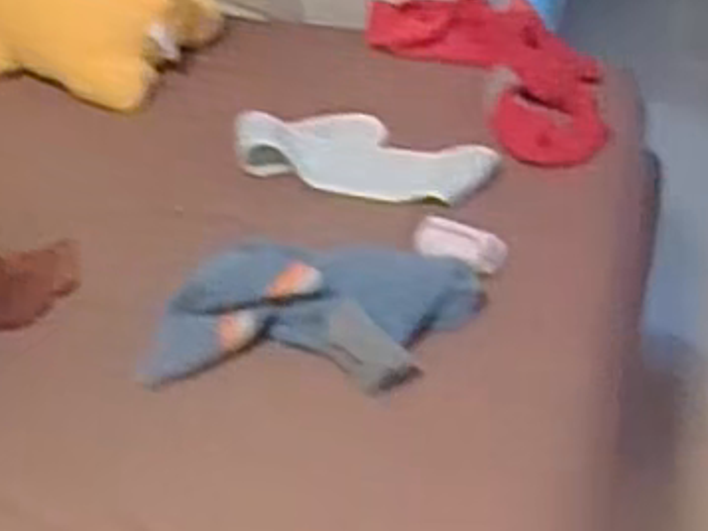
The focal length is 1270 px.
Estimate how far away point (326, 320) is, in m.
1.242
